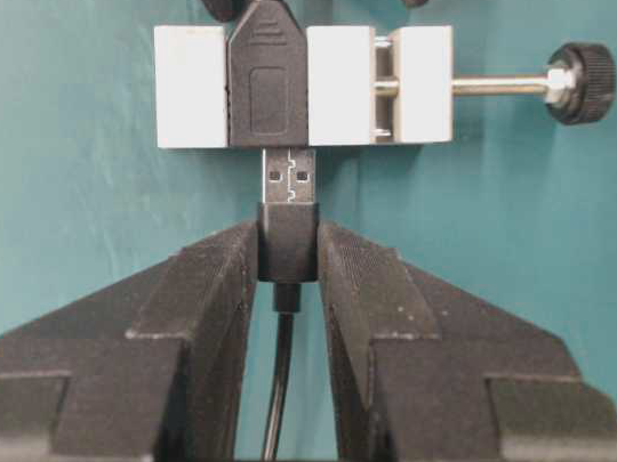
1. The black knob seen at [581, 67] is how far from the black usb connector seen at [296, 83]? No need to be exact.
63 mm.
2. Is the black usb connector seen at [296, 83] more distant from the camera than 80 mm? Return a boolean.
True
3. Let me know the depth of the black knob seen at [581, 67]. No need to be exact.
161 mm.
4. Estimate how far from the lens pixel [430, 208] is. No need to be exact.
181 mm.
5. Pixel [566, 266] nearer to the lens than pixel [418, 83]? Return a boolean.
False
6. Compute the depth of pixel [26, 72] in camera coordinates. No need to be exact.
160 mm.
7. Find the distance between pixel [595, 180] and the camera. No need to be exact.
188 mm.
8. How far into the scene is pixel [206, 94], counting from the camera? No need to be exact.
142 mm.
